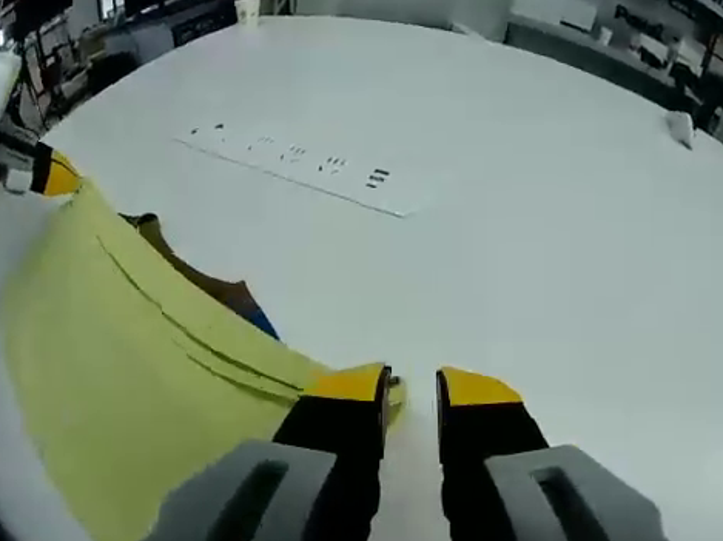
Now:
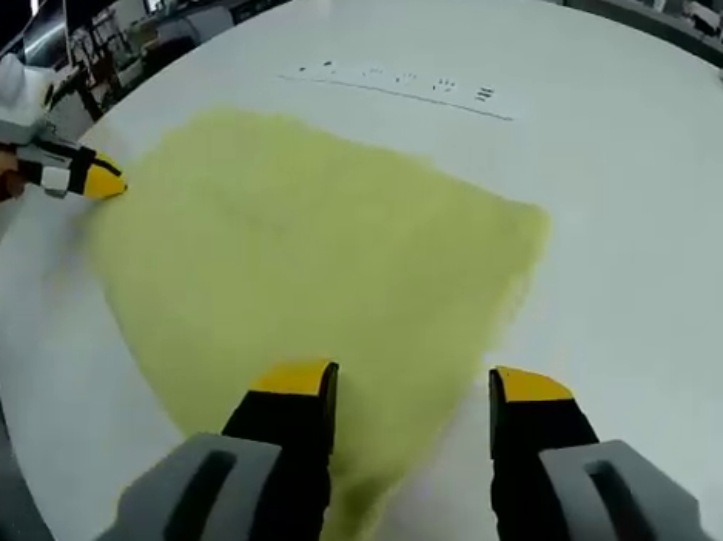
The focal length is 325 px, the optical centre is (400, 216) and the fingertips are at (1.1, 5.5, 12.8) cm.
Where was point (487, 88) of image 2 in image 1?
[383, 169]
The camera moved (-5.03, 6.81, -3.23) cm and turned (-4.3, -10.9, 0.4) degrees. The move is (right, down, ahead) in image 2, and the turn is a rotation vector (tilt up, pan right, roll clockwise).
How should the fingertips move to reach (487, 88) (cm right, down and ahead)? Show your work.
Match in image 1: (383, 169)
Lens distortion: too large to triangulate
Estimated depth ≈ 30.5 cm
Right of the camera ≈ 9.0 cm
Down from the camera ≈ -13.1 cm
Offset = (right, down, depth) − fingertips = (9.0, -13.1, 30.5) − (1.1, 5.5, 12.8) = (7.9, -18.6, 17.7) cm
Between the fingers? no
